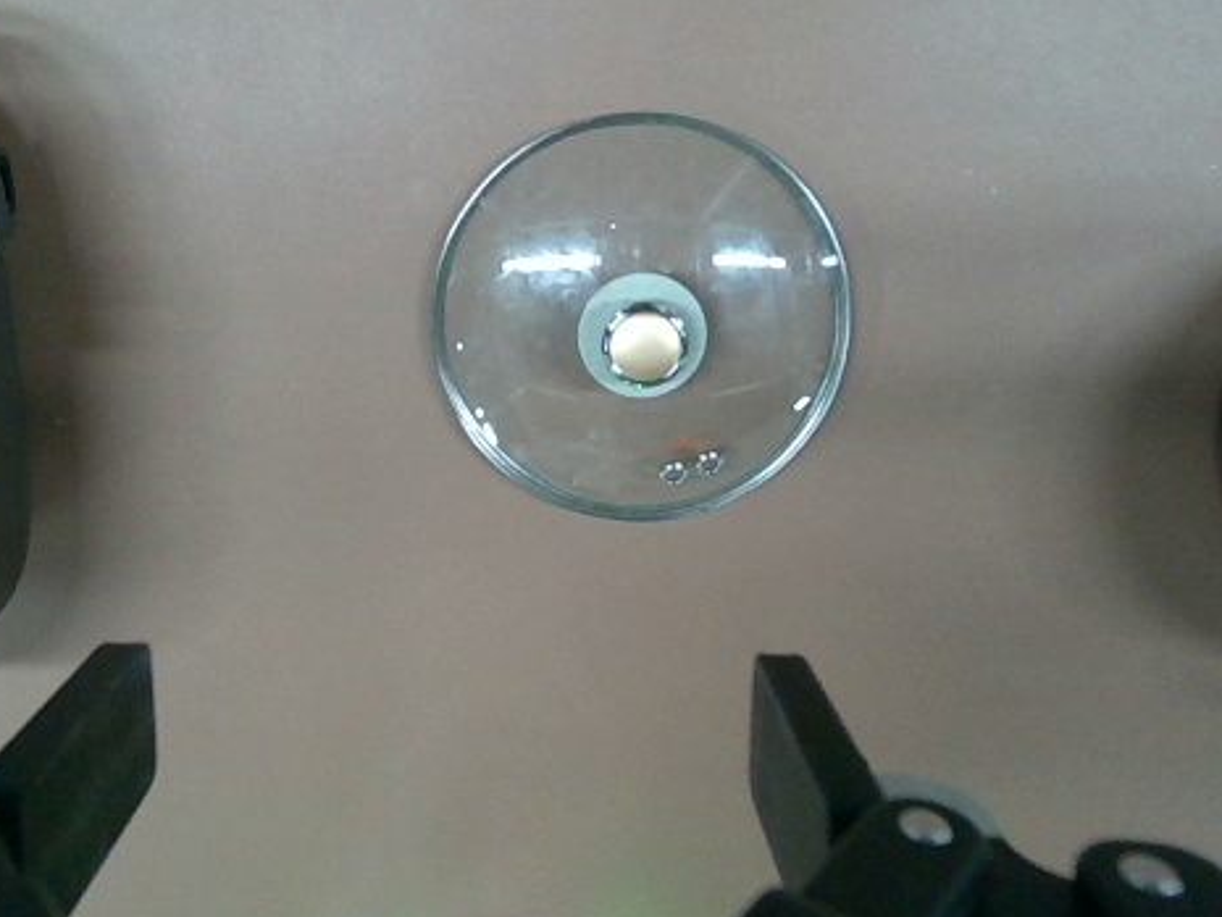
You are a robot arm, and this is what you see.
Planning a pinch grasp on the lid at (642,287): how wide is it, in m? A rough figure will do. Leave out the unit. 0.24
Give the depth of the lid at (642,287) relative to the camera. (in m) A rough figure will do. Leave out the unit. 0.56
